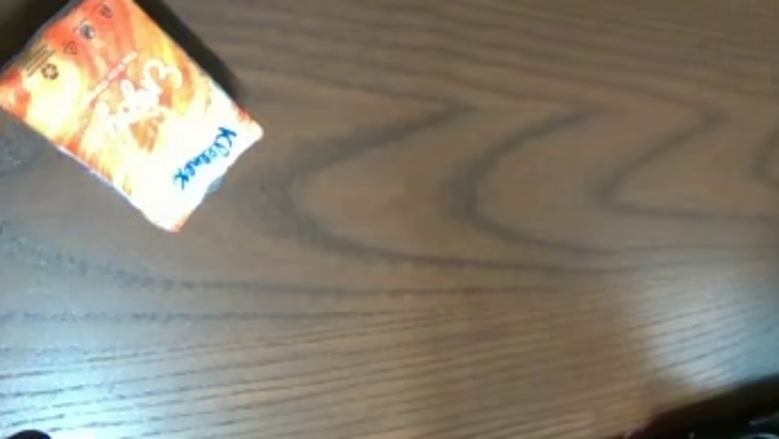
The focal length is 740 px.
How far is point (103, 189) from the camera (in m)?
0.27
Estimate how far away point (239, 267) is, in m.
0.30
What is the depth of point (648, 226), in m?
0.43
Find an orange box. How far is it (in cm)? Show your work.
Location: (103, 85)
Edge pixels: (41, 28), (209, 188)
Span in pixels = sqrt((209 - 41)^2 + (188 - 28)^2) = 232 px
Actual span ≈ 7.3 cm
Depth = focal length * actual span / span in pixels = 740 * 7.3 / 232 = 23.3 cm
